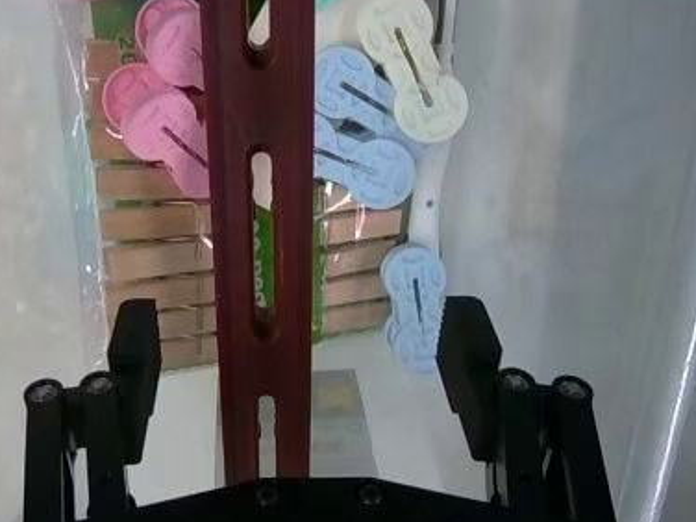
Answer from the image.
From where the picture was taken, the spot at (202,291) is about 30.0 centimeters away.
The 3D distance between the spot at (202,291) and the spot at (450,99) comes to 12.5 centimeters.
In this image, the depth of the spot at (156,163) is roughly 27.6 centimeters.
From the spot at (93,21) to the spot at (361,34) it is 9.8 centimeters.
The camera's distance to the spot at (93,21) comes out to 25.4 centimeters.
